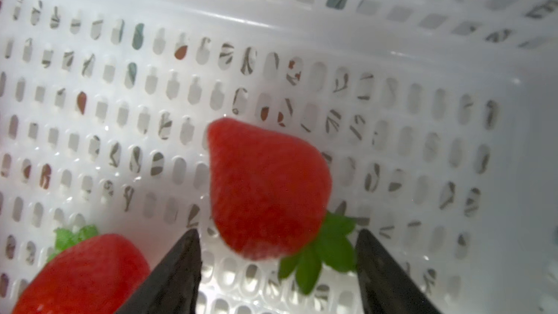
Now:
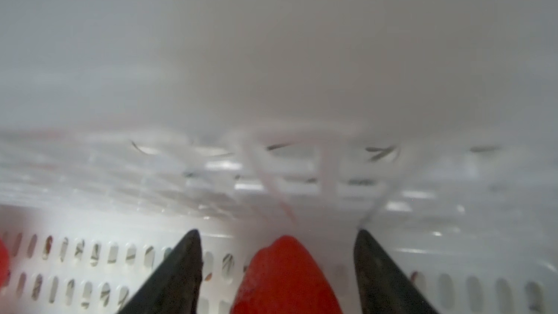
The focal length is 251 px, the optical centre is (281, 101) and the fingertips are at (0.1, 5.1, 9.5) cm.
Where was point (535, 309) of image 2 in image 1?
[486, 121]
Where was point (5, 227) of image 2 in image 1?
out of view
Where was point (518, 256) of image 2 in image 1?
[488, 71]
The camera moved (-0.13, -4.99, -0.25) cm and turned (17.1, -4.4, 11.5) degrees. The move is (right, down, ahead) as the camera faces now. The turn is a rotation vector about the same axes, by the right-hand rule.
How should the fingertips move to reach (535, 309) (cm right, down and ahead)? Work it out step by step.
In image 1: (486, 121)
Lens distortion: small
Without the rotation = (486, 121) rotated by (-17.1, 4.4, -11.5) degrees = (539, 154)
Parallax in y = 154 − 309 = -155 px
Pixels from centre = 154 − 101 = 53 px
Depth = (focal length × move down − pixels from centre × move ahead) ÷ parallax = (251 × (-4.99) − 53 × (-0.25)) ÷ (-155) = (-1252.49 − (-13.25)) ÷ (-155) = -1239.24 ÷ (-155) = 8.0 cm
Right of the camera ≈ 8.1 cm
Down from the camera ≈ 6.2 cm
Offset = (right, down, depth) − fingertips = (8.1, 6.2, 8.0) − (0.1, 5.1, 9.5) = (8.0, 1.1, -1.5) cm
Would the fingertips close on that exact spot? no
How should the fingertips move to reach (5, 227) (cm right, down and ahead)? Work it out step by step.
In image 1: out of view, so can't triangulate
Depth by eye ≈ 13.5 cm
Right of the camera ≈ -14.9 cm
Down from the camera ≈ 6.4 cm
Offset = (right, down, depth) − fingertips = (-14.9, 6.4, 13.5) − (0.1, 5.1, 9.5) = (-15.0, 1.3, 4.0) cm
Would the fingertips close on that exact spot? no
